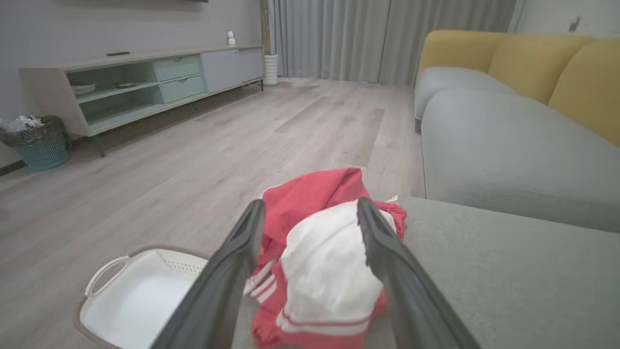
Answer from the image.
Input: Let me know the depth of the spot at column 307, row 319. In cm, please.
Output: 16.3 cm
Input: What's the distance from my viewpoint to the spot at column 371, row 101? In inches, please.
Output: 100.4 in
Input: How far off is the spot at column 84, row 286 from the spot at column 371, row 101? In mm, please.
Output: 2604 mm
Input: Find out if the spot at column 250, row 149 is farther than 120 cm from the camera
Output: yep
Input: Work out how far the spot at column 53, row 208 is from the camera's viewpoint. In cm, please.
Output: 99.4 cm
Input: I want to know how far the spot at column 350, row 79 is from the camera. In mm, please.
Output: 3569 mm
